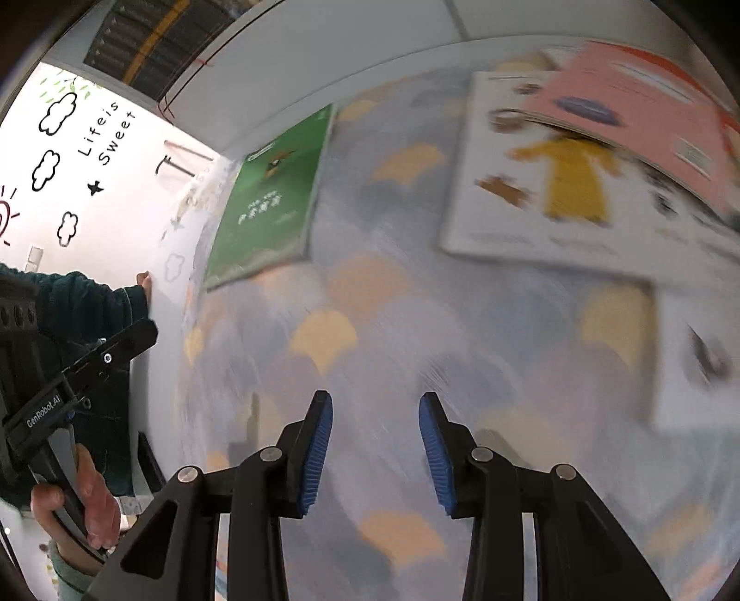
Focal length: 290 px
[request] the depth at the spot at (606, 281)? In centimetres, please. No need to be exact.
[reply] 11cm
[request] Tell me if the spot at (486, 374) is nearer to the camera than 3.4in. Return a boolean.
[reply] False
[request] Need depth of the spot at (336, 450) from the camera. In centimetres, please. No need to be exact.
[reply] 17cm
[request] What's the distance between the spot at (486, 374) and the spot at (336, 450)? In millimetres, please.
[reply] 103mm
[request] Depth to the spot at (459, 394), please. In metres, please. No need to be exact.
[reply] 0.14m
